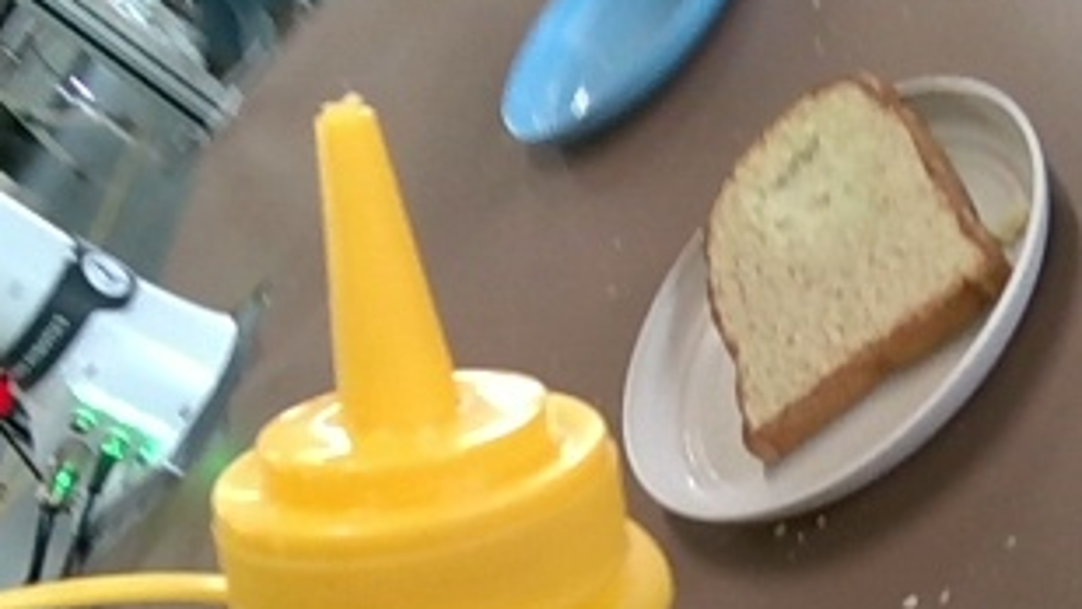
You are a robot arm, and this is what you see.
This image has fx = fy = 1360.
- Tell me: right or left, which way does the bread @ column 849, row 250 have to move to be centred across the width of the photo?
- left
- Does the bread come in wider than 300mm?
- no
- in this photo, which way does the yellow squeeze bottle have to slide to end up at the bread: right or left?
- right
- Which way does the yellow squeeze bottle need to move relative to the camera to reach the plate @ column 691, row 463, farther or closer?
- farther
- In this wrist-camera shot, is the yellow squeeze bottle to the right or the left of the plate @ column 691, row 463?
- left
